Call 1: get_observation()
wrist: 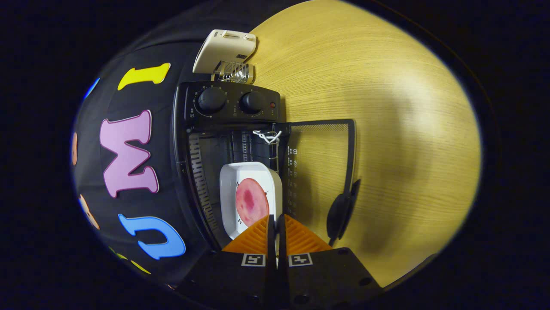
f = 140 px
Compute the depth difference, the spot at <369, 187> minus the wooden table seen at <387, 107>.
3.0 cm
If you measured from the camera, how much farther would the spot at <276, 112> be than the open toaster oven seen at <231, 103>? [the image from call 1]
5.1 cm
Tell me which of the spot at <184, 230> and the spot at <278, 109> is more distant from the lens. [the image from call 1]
the spot at <184, 230>
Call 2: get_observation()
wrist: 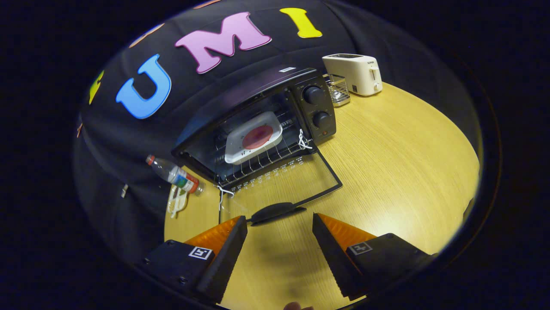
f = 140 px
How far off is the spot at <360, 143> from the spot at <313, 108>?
15.9 cm
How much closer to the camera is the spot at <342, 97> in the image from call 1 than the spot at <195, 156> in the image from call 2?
10.2 cm
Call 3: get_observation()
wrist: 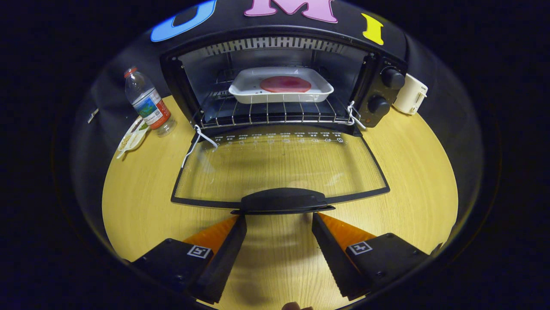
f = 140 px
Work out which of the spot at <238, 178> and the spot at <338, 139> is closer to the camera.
the spot at <238, 178>
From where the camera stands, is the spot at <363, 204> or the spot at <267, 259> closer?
the spot at <267, 259>
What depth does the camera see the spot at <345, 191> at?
17.2 cm
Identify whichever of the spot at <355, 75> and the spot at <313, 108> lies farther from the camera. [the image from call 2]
the spot at <355, 75>
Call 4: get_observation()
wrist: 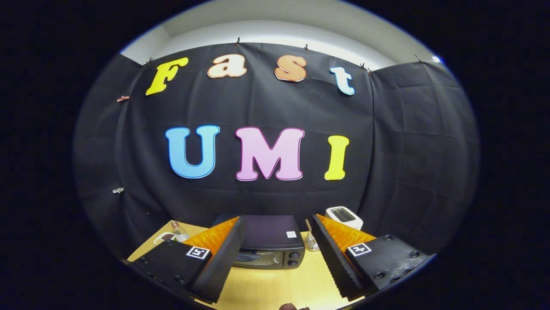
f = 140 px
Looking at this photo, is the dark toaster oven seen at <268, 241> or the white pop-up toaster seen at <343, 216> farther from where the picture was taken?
the white pop-up toaster
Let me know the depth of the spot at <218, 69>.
58.7 cm
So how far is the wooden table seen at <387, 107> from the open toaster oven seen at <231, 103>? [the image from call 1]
20.5 cm
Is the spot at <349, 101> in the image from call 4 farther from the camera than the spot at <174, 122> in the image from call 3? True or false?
true
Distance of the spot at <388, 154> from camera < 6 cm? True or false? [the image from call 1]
false
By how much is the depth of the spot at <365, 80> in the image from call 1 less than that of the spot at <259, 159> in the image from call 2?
18.5 cm
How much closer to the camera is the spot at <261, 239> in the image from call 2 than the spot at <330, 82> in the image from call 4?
49.0 cm
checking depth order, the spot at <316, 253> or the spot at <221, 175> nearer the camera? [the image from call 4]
the spot at <316, 253>
